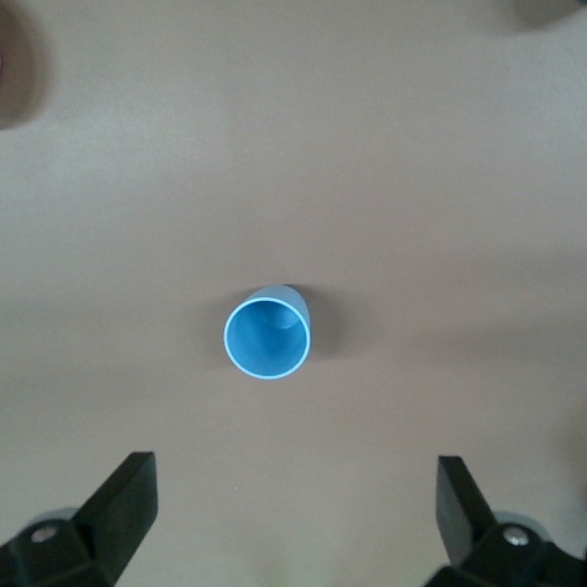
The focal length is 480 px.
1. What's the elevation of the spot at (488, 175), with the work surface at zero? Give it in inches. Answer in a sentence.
Relative to the work surface, the height of the spot at (488, 175) is 0.0 inches.
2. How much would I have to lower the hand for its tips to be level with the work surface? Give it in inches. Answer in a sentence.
To bring its tips level with the work surface, the hand must descend 14.5 inches.
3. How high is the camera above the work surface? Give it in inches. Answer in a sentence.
The lens's height over the work surface is 20.1 inches.
